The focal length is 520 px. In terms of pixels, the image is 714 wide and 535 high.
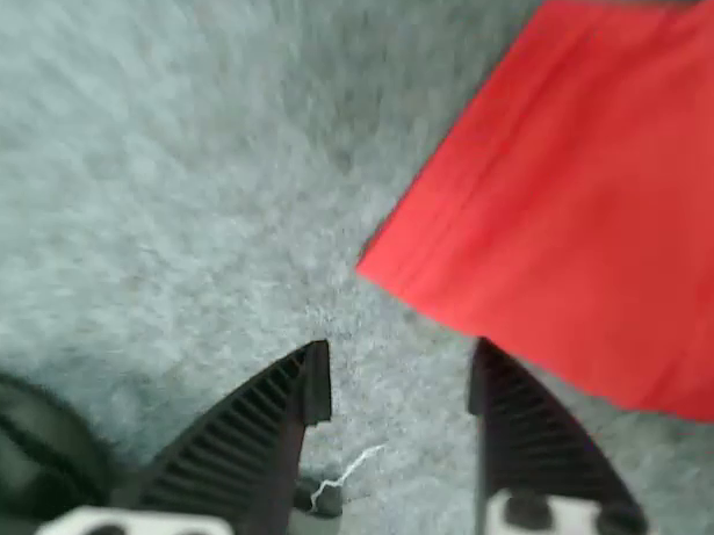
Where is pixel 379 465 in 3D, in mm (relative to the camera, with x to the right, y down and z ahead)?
(8, 76, 202)

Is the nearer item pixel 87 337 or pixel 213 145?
pixel 213 145

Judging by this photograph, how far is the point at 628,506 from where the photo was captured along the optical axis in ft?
0.25

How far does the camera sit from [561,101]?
16.1cm

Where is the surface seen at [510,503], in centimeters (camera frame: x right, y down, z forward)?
(2.2, 3.4, 7.6)

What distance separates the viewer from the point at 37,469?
0.596 feet

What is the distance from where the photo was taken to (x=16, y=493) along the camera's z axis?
175 mm

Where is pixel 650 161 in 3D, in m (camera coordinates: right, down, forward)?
(0.091, -0.033, 0.162)

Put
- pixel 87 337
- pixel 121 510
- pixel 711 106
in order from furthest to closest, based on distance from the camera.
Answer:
pixel 87 337, pixel 711 106, pixel 121 510

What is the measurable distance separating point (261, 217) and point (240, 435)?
93 millimetres

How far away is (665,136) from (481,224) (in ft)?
0.20

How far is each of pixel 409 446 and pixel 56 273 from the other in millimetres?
143

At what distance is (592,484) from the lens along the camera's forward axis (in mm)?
80

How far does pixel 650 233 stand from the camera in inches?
6.62

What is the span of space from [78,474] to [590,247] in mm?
194

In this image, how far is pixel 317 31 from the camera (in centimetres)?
16.0

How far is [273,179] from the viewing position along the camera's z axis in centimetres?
17.3

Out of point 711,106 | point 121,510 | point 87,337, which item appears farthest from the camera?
point 87,337

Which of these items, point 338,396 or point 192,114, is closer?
point 192,114

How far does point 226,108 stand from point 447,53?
71 mm

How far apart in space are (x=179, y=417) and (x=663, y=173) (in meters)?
0.19

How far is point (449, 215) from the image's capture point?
0.567 ft
